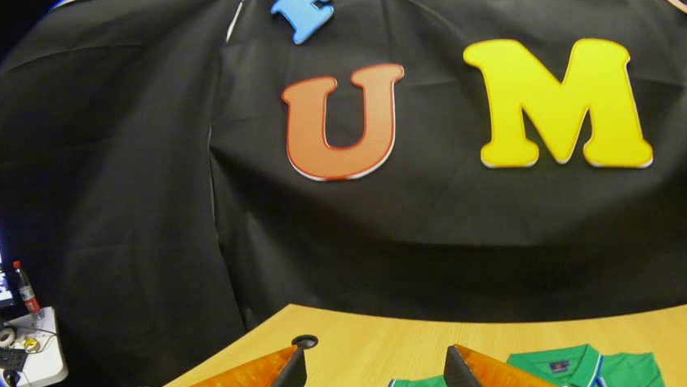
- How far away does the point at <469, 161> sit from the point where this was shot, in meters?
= 0.458
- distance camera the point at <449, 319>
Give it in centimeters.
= 49.2
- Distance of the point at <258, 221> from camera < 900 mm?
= Yes
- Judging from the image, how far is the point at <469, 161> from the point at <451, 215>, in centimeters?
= 12.6
